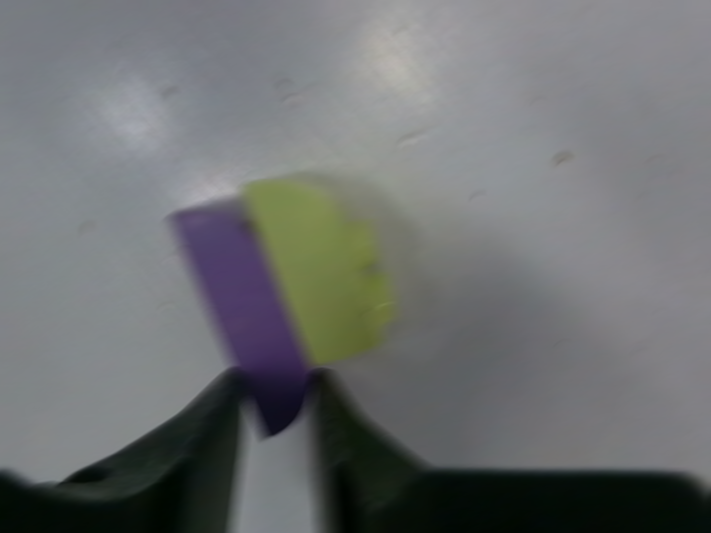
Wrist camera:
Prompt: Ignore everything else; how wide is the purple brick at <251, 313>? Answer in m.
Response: ~0.022 meters

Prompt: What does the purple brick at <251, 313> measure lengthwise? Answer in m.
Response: ~0.072 meters

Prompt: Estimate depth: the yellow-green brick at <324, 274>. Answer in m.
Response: ~0.147 meters

